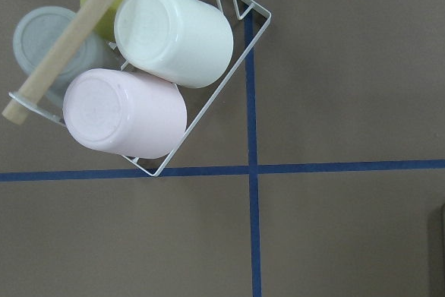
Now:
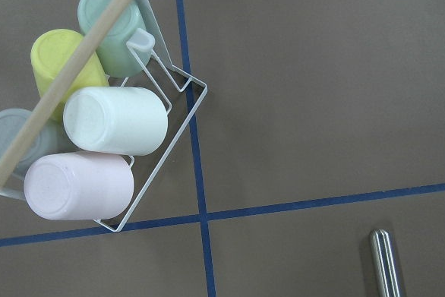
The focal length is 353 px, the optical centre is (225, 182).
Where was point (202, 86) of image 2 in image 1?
[264, 16]
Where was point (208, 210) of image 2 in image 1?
[259, 162]
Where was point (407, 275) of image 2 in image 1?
out of view
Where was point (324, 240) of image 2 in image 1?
[389, 208]
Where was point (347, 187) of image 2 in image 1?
[422, 150]
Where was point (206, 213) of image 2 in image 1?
[256, 165]
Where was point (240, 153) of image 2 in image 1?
[302, 99]
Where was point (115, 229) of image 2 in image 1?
[152, 173]
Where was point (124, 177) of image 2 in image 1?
[179, 110]
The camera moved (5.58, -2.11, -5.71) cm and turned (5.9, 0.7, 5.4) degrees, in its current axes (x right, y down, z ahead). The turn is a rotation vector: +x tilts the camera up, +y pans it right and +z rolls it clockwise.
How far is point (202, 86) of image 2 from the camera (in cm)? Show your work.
Match in image 1: (264, 16)
Lens distortion: small
Corrected for the turn = (264, 16) rotated by (-5.9, -0.7, -5.4) degrees = (245, 56)
Parallax in x = 245 − 202 = 43 px
Pixels from centre = 245 − 225 = 20 px
Depth = (focal length × move right − pixels from centre × move ahead) / parallax = (353 × 5.58 − 20 × (-5.71)) / 43 = (1969.74 − (-114.2)) / 43 = 2083.94 / 43 = 48.5 cm
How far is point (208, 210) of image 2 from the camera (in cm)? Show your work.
Match in image 1: (259, 162)
Lens distortion: small
Corrected for the turn = (259, 162) rotated by (-5.9, -0.7, -5.4) degrees = (254, 195)
Parallax in x = 254 − 208 = 46 px
Pixels from centre = 254 − 225 = 29 px
Depth = (focal length × move right − pixels from centre × move ahead) / parallax = (353 × 5.58 − 29 × (-5.71)) / 46 = (1969.74 − (-165.59)) / 46 = 2135.33 / 46 = 46.4 cm
